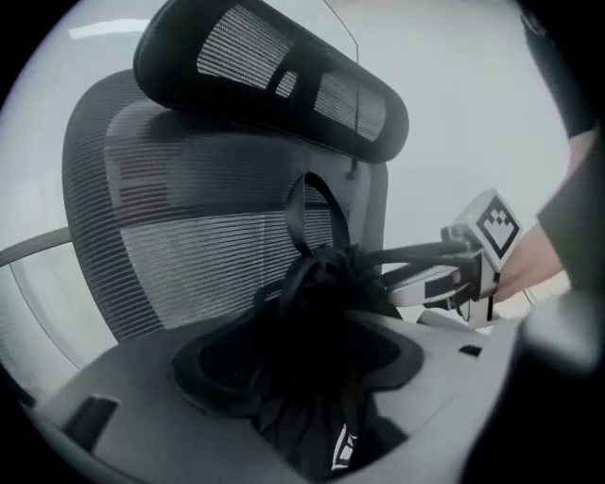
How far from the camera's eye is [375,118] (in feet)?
0.61

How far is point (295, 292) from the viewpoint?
0.09 metres

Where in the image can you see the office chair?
(189, 236)

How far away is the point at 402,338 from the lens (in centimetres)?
5.1

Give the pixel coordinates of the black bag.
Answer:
[312,350]
